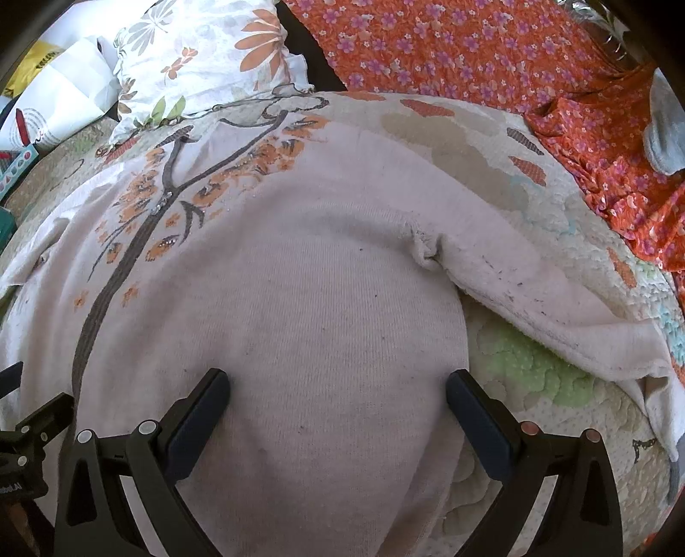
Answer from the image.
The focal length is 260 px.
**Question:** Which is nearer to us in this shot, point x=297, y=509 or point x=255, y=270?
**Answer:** point x=297, y=509

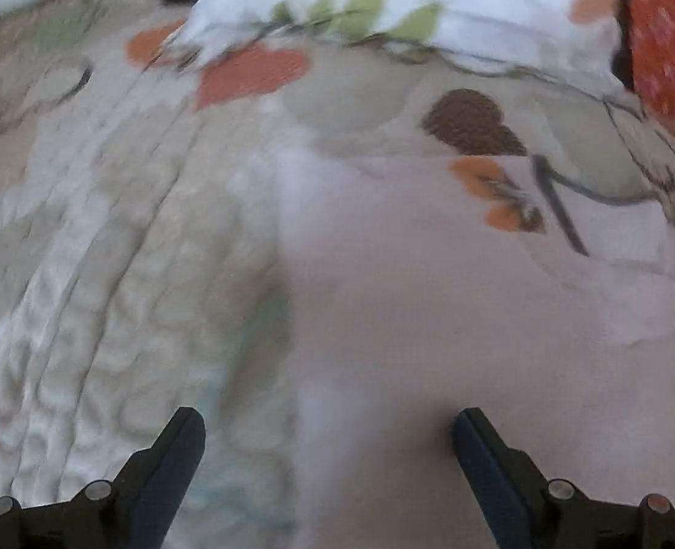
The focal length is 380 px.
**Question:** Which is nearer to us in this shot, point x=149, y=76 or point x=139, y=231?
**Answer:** point x=139, y=231

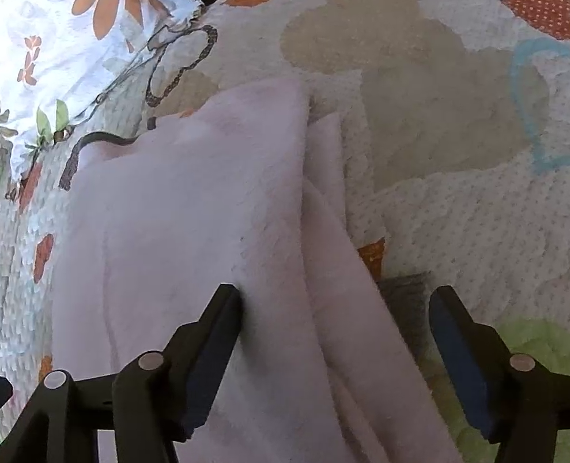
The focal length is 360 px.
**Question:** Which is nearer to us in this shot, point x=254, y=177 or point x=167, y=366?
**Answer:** point x=167, y=366

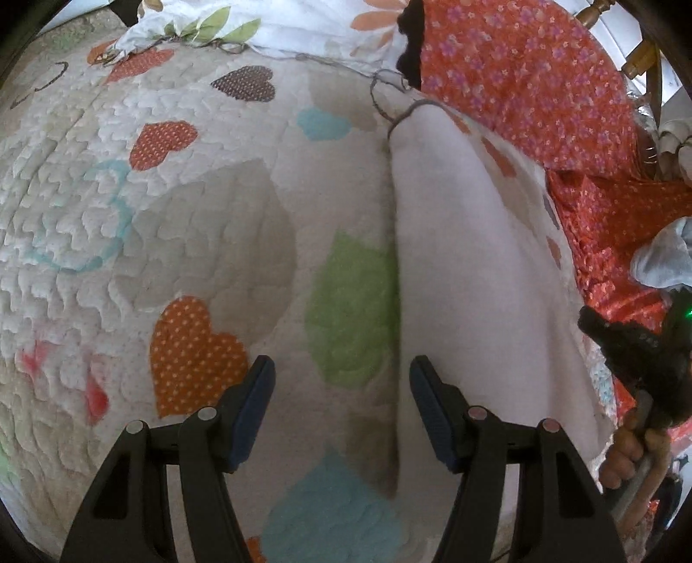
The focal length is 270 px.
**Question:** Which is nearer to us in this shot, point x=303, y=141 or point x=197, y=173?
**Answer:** point x=197, y=173

